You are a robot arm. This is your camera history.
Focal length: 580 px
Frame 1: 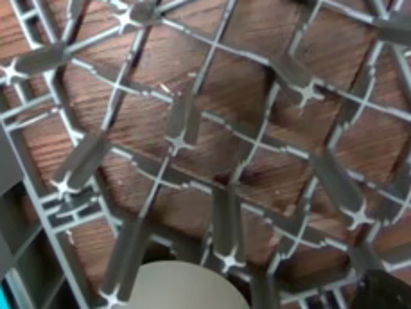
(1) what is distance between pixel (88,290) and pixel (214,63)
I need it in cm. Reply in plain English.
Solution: Between pixel (88,290) and pixel (214,63), the distance is 14.8 cm.
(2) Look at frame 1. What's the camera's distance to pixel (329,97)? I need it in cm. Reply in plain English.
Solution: The scene depth at pixel (329,97) is 31.6 cm.
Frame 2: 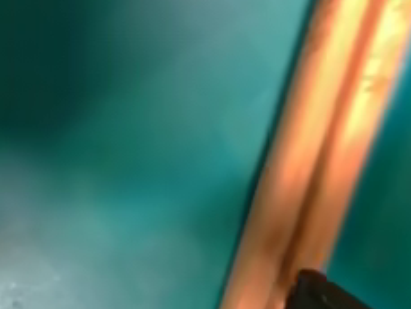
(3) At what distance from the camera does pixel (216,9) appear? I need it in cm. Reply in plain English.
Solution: The scene depth at pixel (216,9) is 9.4 cm.
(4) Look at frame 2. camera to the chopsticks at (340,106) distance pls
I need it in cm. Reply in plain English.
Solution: The z-distance from the camera to the chopsticks at (340,106) is 10.0 cm.
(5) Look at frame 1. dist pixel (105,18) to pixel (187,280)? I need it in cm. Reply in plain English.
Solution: The 3D distance between pixel (105,18) and pixel (187,280) comes to 14.2 cm.
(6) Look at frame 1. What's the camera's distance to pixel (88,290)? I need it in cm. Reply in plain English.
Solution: The range from the camera to pixel (88,290) is 34.0 cm.
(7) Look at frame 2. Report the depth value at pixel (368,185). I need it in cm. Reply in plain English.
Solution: As far as I can tell, pixel (368,185) is 10.7 cm from the camera.
